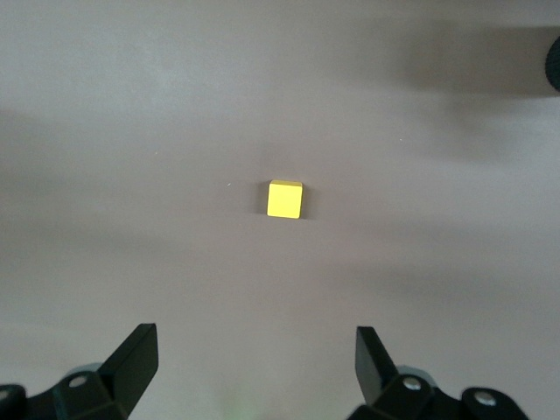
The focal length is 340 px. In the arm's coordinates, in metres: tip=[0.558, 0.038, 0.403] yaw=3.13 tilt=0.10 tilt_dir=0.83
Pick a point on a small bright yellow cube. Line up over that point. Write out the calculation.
Small bright yellow cube: pixel (284, 192)
Spot straight below the gripper: (289, 205)
Gap right in the picture ≈ -0.005 m
Gap up in the picture ≈ 0.019 m
Picture right, in the arm's axes = (cos(yaw), sin(yaw)) = (cos(3.13), sin(3.13)) = (-1.000, 0.012)
Picture up, in the arm's axes = (-sin(yaw), cos(yaw)) = (-0.012, -1.000)
Move = gap right × picture right + gap up × picture up = -0.005 × (-1.000, 0.012) + 0.019 × (-0.012, -1.000) = (0.005, -0.019) m
New position = tip + move = (0.558, 0.038) + (0.005, -0.019) = (0.563, 0.019) m
Distance to move = √(0.005² + (-0.019)²) = 0.01965 m
Lined up before the move (within 0.02 m)? 0.01965 < 0.02, so yes
